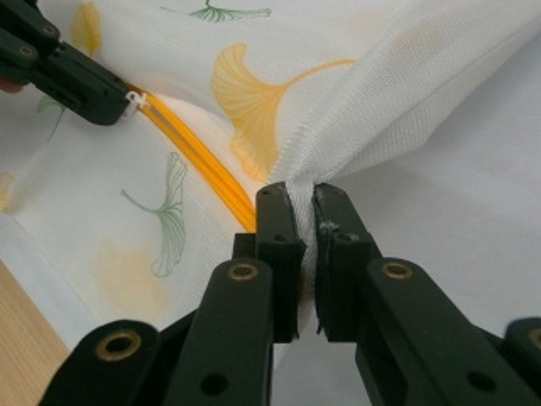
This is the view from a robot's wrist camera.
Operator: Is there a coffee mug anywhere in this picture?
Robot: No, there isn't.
Operator: Which is closer: the zipper at (x=198, y=159), point (x=393, y=129)?
Robot: Point (x=393, y=129)
Operator: distance from the zipper at (x=198, y=159) to point (x=32, y=104), in centimeters? A rough figure will do.
Robot: ~15 cm
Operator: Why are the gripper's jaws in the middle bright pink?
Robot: They aren't pink; the gripper's jaws are black.
Operator: Between point (x=460, y=159) and point (x=73, y=148), what's closest to the camera?
Robot: Point (x=460, y=159)
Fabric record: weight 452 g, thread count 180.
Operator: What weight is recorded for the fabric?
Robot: 452 g
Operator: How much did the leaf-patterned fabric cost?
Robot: Can't tell from the photo.
